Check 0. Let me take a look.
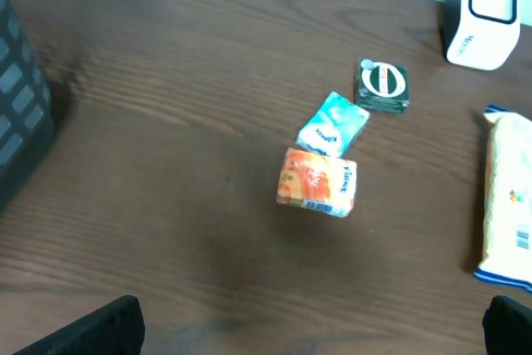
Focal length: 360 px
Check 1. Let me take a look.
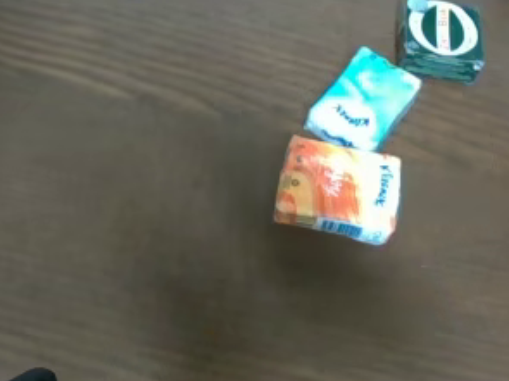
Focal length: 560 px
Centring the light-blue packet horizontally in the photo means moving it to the left.
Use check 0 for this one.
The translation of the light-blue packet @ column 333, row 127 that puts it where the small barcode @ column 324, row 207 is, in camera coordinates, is 0.012 m left, 0.085 m down and 0.031 m back.
